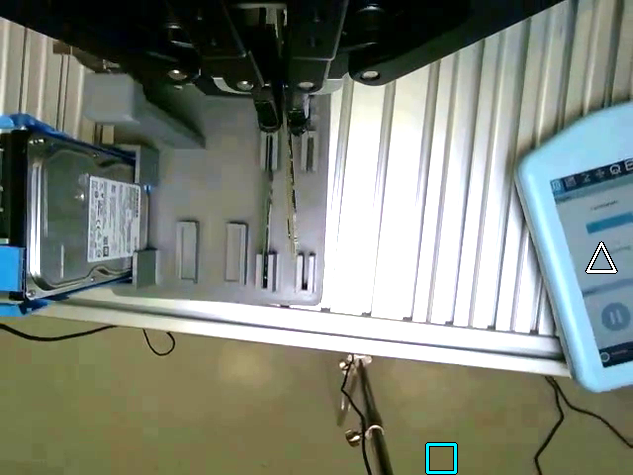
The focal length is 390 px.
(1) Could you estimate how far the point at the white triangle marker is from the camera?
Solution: Around 32.3 centimetres.
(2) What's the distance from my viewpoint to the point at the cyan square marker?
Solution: Around 127.4 centimetres.
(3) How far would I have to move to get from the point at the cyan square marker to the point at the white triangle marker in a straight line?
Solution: Around 120.9 centimetres.
